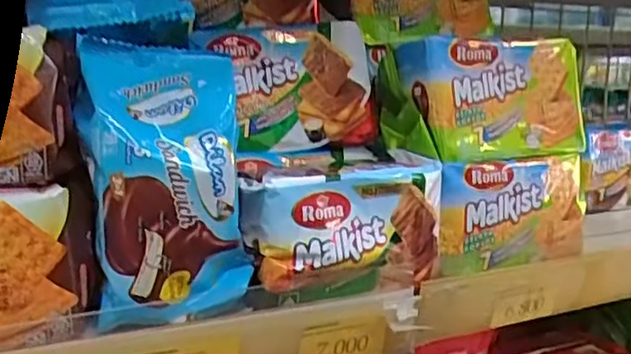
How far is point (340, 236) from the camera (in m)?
0.33
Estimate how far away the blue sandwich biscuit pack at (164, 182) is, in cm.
31.1
